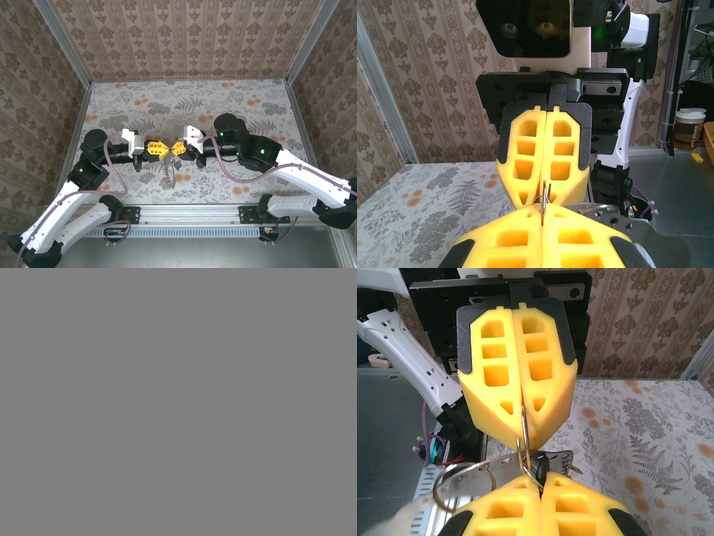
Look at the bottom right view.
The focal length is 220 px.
finger-to-dark-headed key at (541, 464) gap (centimeters)	1.0
